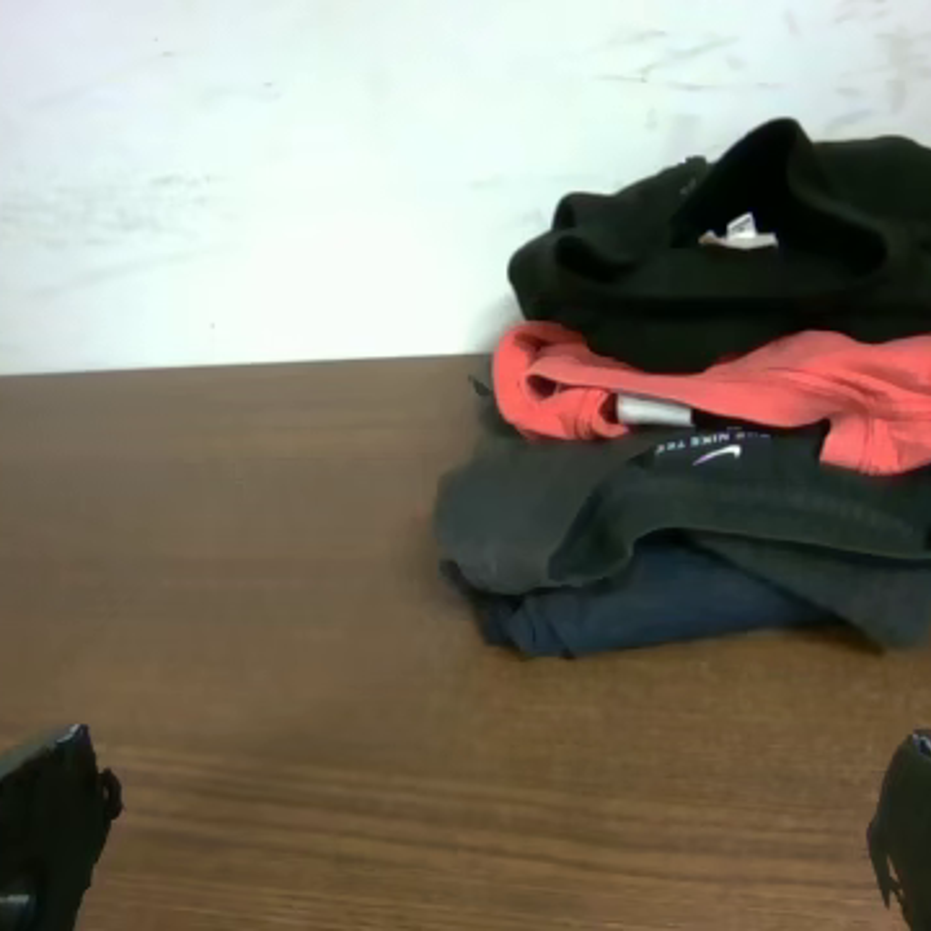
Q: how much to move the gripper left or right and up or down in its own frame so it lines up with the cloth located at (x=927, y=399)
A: Shift 0.161 metres to the right and 0.037 metres down.
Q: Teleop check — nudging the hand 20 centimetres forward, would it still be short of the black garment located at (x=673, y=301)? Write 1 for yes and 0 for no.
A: 1
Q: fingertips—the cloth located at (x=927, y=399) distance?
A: My estimate: 0.277 metres.
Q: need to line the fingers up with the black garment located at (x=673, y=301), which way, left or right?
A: Should be right.
